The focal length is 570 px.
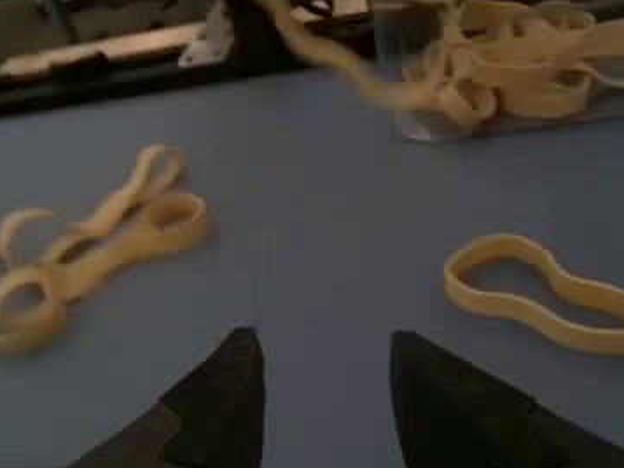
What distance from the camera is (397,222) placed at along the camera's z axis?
352mm

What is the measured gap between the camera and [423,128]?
0.419 m

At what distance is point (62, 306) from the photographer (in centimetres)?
34.1

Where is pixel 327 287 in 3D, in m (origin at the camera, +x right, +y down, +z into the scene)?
(0.008, 0.030, 0.321)

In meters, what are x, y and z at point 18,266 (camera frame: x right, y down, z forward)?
(-0.202, 0.022, 0.376)

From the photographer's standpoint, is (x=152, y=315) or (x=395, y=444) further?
(x=152, y=315)

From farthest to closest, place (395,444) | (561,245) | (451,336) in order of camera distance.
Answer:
1. (561,245)
2. (451,336)
3. (395,444)

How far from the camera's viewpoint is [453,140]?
40.8 cm

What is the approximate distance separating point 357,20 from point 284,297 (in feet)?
1.135

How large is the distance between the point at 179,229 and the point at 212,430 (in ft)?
1.019

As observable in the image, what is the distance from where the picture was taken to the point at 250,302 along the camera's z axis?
32.4 cm

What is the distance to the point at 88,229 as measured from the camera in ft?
1.308

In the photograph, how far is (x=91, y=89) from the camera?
0.583 metres

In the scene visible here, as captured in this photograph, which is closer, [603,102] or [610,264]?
[610,264]

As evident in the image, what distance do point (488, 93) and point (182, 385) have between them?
376 mm

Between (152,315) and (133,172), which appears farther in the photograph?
(133,172)

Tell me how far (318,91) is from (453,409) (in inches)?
17.95

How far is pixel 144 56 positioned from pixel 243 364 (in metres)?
0.587

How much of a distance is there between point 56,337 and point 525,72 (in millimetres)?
349

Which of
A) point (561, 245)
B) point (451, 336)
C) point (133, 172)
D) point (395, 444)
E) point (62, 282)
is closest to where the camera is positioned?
point (395, 444)

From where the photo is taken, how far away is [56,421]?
284 millimetres

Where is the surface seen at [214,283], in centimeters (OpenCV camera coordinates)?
(-6.0, 3.0, 34.1)

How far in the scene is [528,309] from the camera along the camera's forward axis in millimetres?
269
